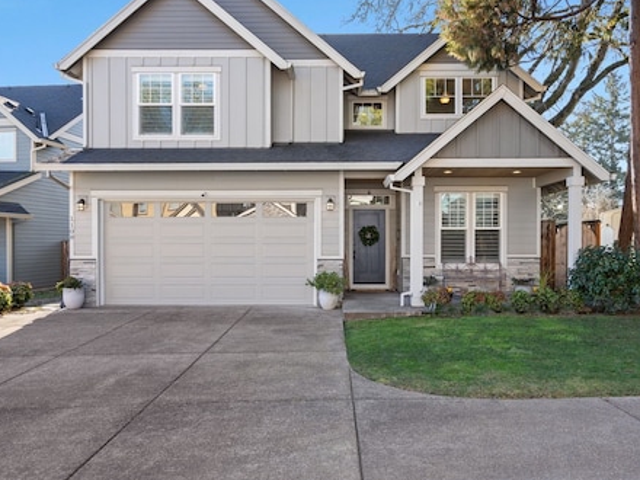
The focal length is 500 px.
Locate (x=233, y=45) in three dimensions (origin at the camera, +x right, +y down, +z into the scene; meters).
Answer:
(-2.04, -4.61, 11.84)

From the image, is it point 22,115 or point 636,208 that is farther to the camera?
point 22,115

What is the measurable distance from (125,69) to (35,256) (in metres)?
9.30

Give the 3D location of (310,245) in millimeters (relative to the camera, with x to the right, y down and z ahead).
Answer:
(-211, 110, 11701)

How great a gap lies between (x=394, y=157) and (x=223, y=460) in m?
8.61

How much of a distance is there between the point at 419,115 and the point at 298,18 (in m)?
3.93

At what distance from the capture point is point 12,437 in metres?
4.38

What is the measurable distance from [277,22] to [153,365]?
30.5ft

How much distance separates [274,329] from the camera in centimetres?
894

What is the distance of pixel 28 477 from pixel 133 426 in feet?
3.26

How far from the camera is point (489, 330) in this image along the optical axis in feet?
27.0

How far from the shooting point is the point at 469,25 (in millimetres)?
9888

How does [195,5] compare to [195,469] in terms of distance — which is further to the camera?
[195,5]

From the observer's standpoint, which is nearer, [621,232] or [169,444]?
[169,444]

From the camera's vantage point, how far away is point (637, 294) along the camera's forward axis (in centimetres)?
966

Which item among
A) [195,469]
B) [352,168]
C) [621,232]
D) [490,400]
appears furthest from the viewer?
[621,232]

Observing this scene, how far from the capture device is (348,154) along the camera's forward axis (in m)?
11.5

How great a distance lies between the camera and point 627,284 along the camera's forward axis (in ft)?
31.7

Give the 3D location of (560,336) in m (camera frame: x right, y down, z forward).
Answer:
(3.82, 1.53, 7.82)

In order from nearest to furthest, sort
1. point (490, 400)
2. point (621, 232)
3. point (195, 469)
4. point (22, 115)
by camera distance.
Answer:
point (195, 469) < point (490, 400) < point (621, 232) < point (22, 115)

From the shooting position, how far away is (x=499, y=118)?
996 cm

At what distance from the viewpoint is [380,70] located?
1393 centimetres

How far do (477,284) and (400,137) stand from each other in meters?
4.22
